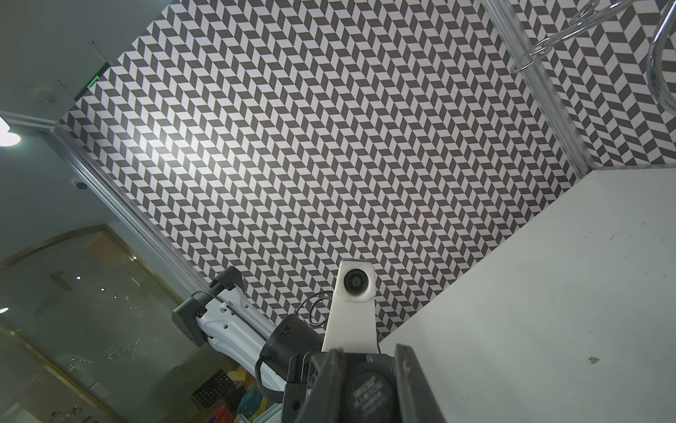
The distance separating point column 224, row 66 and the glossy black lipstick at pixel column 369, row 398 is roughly sixty-seven centimetres.
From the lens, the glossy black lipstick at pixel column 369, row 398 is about seven centimetres away.
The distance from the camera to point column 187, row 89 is fifty-four centimetres.
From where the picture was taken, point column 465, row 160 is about sixty-two centimetres away.
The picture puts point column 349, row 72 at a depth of fifty-six centimetres.
